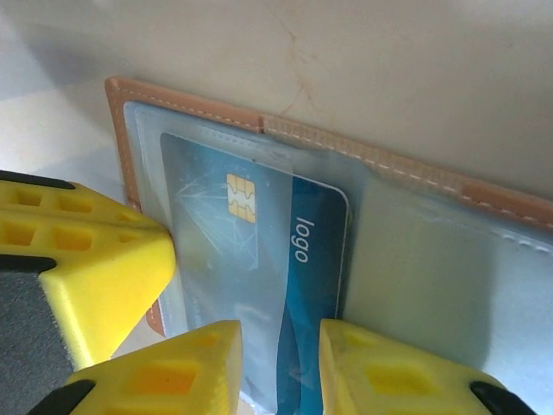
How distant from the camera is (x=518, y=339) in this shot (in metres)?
0.069

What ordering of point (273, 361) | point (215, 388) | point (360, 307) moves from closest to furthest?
point (215, 388) → point (360, 307) → point (273, 361)

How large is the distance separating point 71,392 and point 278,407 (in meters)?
0.079

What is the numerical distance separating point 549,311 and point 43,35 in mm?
167

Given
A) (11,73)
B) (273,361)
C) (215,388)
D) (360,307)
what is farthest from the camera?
(11,73)

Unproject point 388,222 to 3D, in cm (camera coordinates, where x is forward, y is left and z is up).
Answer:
(7.6, -2.2, -0.3)

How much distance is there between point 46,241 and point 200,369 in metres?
0.056

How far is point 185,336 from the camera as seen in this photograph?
8.1 centimetres

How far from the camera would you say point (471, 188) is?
0.065 metres

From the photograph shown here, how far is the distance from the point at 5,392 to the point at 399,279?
0.315 feet

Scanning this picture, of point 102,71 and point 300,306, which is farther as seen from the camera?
point 102,71

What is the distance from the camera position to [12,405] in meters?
0.097

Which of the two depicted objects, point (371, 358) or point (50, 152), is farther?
point (50, 152)

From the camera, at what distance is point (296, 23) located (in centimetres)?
7.3

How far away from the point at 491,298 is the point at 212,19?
3.12 inches

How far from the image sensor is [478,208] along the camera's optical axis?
6.5 cm

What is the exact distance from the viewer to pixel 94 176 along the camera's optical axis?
15.9 cm

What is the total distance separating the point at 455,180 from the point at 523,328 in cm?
2.8

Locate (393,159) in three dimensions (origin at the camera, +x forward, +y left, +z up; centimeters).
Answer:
(7.2, -2.1, 0.9)

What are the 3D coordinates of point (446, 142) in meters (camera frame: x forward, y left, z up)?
(0.065, -0.028, 0.011)

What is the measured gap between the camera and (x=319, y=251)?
0.088 metres

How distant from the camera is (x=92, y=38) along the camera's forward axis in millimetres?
118
